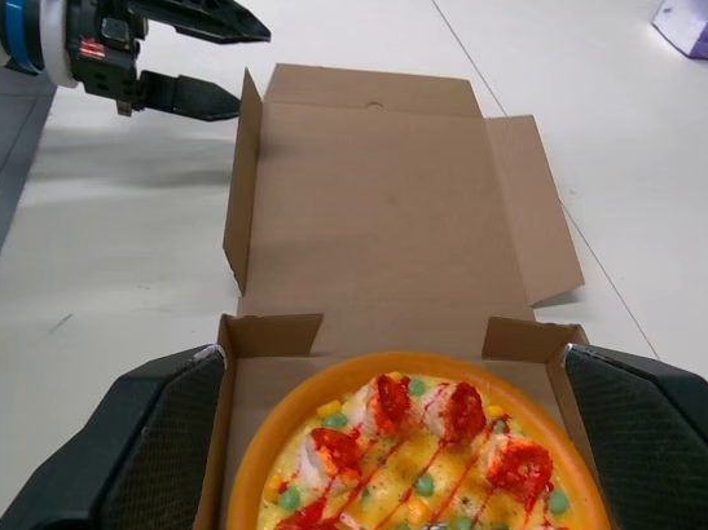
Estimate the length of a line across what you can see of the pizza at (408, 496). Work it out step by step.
Physical size ≈ 14.5 cm
Opposite edges: (262, 496), (570, 496)
Apparent size = 570 - 262 = 308 px
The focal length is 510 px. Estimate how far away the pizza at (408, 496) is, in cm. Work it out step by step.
Distance from the camera = focal length · physical size / apparent size = 510 · 14.5 / 308 = 24.0 cm
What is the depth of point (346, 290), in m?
0.32
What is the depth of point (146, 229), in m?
0.36
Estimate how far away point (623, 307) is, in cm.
35.0
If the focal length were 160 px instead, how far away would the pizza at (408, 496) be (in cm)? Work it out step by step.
Distance from the camera = focal length · physical size / apparent size = 160 · 14.5 / 308 = 7.5 cm
